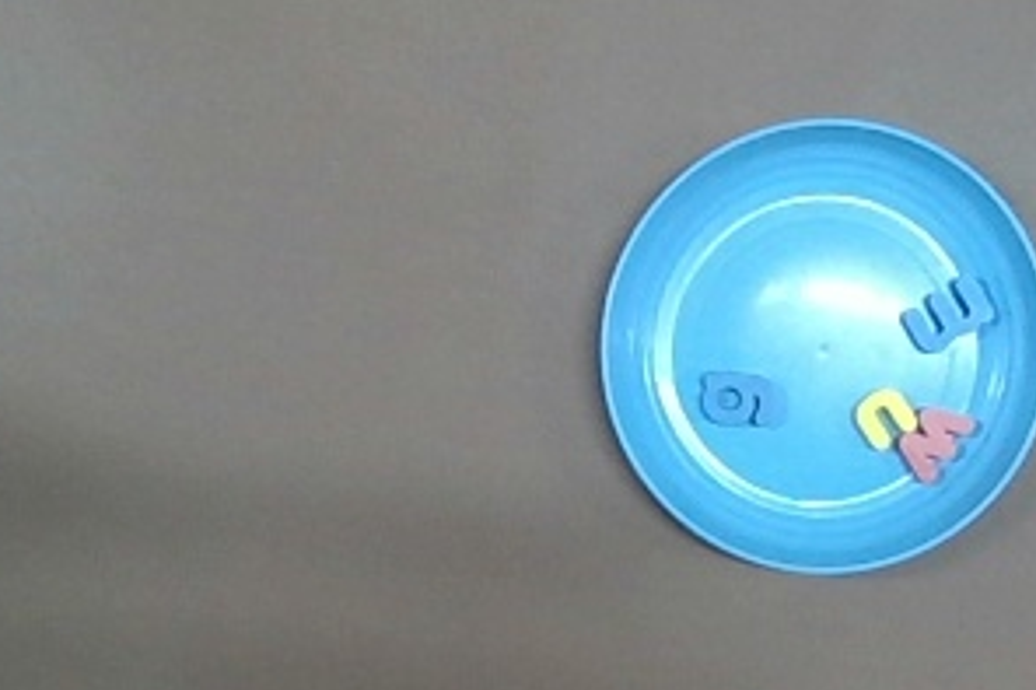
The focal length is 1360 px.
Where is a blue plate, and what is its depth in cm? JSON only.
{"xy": [677, 436], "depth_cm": 61.2}
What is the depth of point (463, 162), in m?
0.611
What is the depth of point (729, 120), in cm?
60.5
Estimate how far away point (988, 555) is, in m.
0.623
